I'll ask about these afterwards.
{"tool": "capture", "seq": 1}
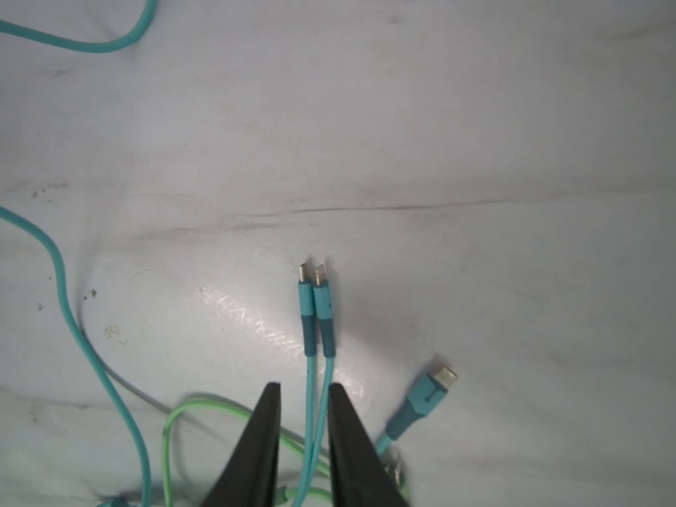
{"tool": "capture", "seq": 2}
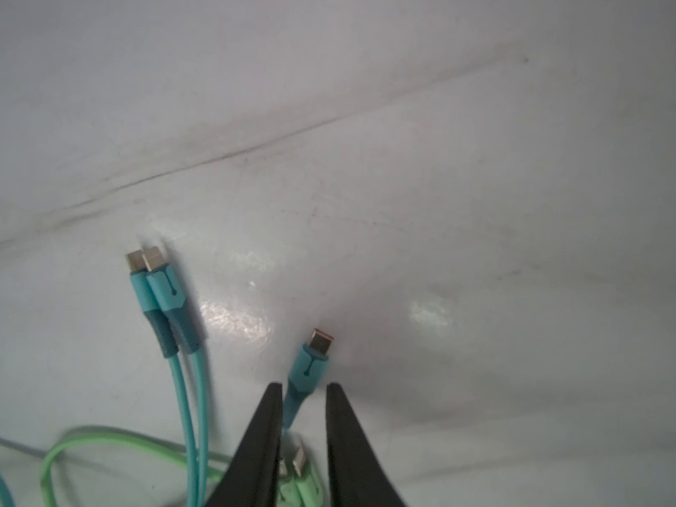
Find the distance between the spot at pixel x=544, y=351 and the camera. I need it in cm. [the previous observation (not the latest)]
12.6 centimetres.
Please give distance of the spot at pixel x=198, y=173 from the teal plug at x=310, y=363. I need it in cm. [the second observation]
~7.4 centimetres
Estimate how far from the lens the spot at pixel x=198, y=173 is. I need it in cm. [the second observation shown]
It's about 9.2 centimetres away.
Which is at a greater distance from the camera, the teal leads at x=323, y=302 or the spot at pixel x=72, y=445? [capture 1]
The spot at pixel x=72, y=445 lies farther out.
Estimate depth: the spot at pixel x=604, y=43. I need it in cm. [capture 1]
Estimated at 10.8 centimetres.
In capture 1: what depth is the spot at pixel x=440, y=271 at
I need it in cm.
That's 12.4 centimetres.
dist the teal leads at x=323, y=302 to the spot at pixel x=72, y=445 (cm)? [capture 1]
Estimated: 18.1 centimetres.
